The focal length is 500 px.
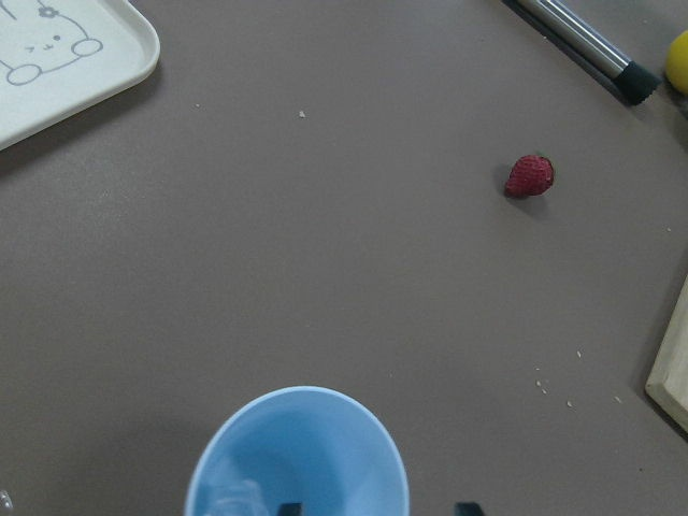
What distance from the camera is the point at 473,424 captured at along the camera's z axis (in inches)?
11.50

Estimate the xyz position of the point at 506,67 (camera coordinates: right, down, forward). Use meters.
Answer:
(0.146, -0.175, 0.450)

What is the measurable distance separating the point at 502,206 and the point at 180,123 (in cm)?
23.3

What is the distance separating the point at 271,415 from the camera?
0.197 meters

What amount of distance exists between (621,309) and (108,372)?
0.348 metres

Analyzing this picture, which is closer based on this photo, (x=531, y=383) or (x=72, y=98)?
(x=72, y=98)

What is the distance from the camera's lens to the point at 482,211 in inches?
14.39

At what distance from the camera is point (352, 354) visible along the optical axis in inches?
11.19

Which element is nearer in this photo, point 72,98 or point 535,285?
point 72,98

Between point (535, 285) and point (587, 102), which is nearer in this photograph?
point (535, 285)

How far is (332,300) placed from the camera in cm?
29.4

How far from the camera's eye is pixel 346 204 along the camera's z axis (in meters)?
0.326

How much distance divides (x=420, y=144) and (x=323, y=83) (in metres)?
0.084

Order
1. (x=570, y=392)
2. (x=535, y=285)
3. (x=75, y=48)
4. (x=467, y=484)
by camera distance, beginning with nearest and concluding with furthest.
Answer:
(x=467, y=484)
(x=75, y=48)
(x=570, y=392)
(x=535, y=285)

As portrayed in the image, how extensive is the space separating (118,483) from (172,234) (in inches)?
4.96

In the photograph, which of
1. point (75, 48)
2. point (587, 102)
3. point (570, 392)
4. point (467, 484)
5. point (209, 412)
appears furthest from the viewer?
point (587, 102)

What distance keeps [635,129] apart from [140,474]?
503mm

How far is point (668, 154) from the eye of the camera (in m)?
0.482

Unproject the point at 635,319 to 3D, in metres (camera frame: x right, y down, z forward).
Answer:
(0.218, 0.044, 0.374)

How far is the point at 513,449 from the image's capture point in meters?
0.294

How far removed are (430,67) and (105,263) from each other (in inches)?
11.67

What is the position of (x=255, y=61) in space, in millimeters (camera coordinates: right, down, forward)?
(-62, -139, 349)

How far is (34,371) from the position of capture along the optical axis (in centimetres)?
22.7
